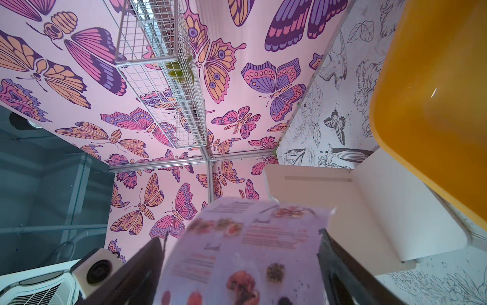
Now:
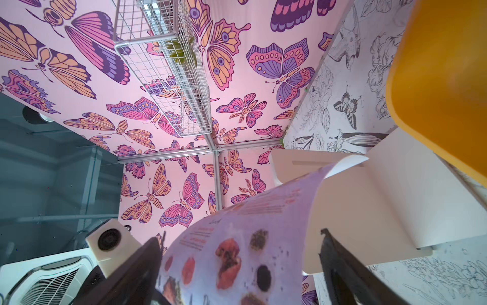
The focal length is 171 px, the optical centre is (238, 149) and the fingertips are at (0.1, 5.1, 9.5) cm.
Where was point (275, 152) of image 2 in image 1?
[269, 168]
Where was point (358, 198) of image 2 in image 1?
[347, 212]
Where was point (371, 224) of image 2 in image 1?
[359, 237]
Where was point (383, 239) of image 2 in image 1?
[371, 252]
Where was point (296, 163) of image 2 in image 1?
[289, 178]
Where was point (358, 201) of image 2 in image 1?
[347, 216]
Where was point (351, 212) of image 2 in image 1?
[341, 226]
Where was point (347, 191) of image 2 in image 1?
[337, 205]
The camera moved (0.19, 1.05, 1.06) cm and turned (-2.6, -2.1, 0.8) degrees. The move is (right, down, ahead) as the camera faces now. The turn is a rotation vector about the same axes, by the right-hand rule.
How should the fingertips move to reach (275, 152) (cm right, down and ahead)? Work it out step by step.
In image 1: (269, 168)
Lens distortion: small
Without the rotation = (269, 168) rotated by (2.6, 2.1, -0.8) degrees = (276, 160)
Shift in y = 160 − 152 = 8 px, too small to triangulate
Depth ≈ 28.6 cm
Right of the camera = (x − centre x) × depth / focal length = (275 − 238) × 28.6 / 171 = 6.2 cm
Down from the camera = (y − centre y) × depth / focal length = (152 − 149) × 28.6 / 171 = 0.5 cm
From the fingertips = (right, down, depth) − fingertips = (6.2, 0.5, 28.6) − (0.1, 5.1, 9.5) = (6.1, -4.6, 19.1) cm
Between the fingers? no
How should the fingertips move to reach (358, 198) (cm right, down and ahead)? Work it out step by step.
In image 1: (347, 212)
Lens distortion: small
Without the rotation = (347, 212) rotated by (2.6, 2.1, -0.8) degrees = (355, 203)
Shift in y = 203 − 198 = 5 px, too small to triangulate
Depth ≈ 27.6 cm
Right of the camera ≈ 19.3 cm
Down from the camera ≈ 7.4 cm
From the fingertips = (right, down, depth) − fingertips = (19.3, 7.4, 27.6) − (0.1, 5.1, 9.5) = (19.2, 2.3, 18.1) cm
Between the fingers? no
